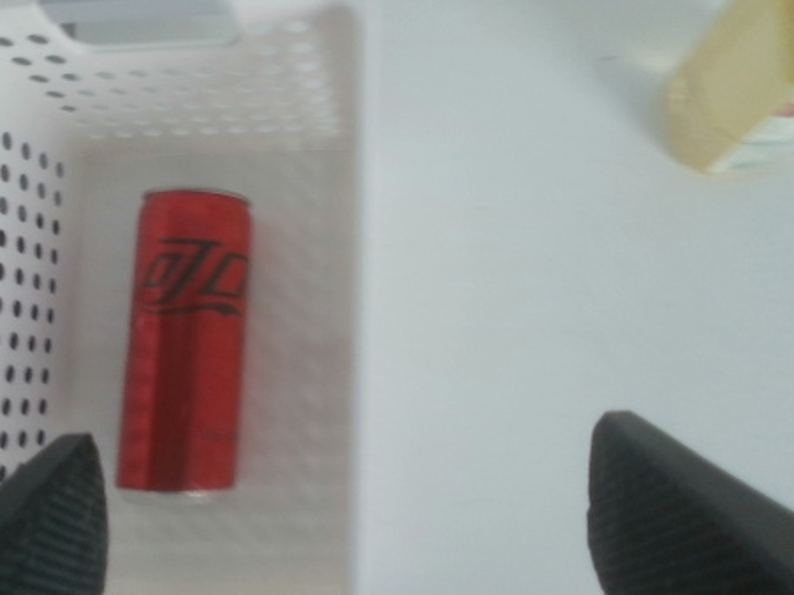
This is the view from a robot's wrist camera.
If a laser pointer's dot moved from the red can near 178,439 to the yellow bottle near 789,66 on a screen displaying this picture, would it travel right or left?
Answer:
right
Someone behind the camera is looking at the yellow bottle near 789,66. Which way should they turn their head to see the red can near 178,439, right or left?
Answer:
left
